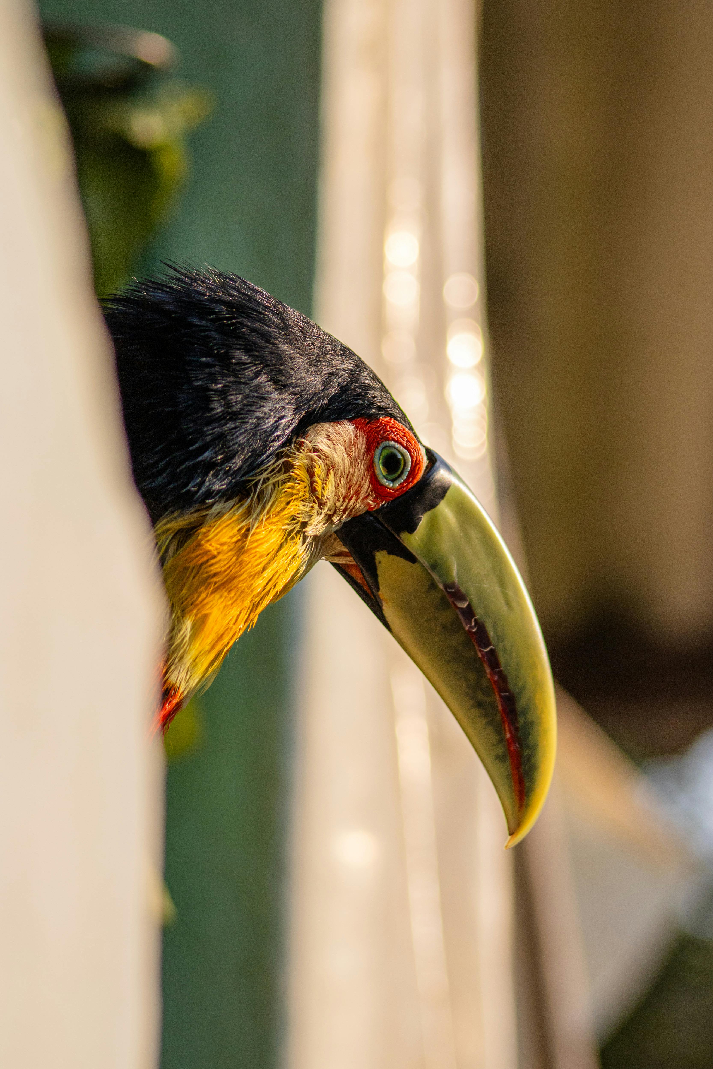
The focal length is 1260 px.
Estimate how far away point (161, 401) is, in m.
0.287
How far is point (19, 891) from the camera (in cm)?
21.7
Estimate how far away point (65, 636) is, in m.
0.221
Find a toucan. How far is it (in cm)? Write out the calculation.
Pixel: (313, 495)
Endpoints: (112, 298), (553, 760)
Size in pixels = √((553 − 112)² + (760 − 298)²) = 639 px
Real size ≈ 16.0 cm
Distance from the camera = focal length × real size / size in pixels = 1260 × 16.0 / 639 = 31.5 cm
